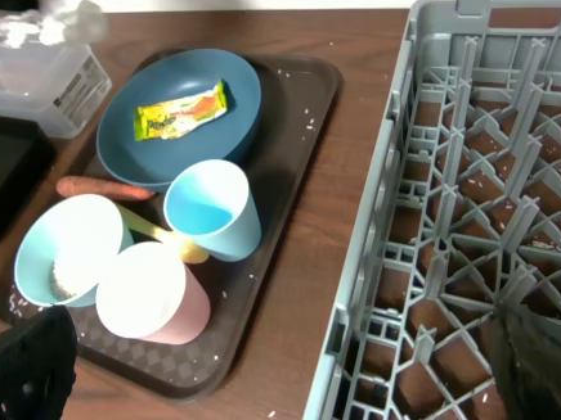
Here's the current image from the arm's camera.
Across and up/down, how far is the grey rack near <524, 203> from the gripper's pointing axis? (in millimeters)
172 millimeters right and 58 millimeters down.
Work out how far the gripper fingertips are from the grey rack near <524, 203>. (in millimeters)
About 260 millimeters.
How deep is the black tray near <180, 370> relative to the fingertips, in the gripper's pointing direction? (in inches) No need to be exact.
About 8 inches.
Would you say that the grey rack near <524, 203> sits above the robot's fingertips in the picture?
Yes.
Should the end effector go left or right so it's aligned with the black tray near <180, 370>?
Left.
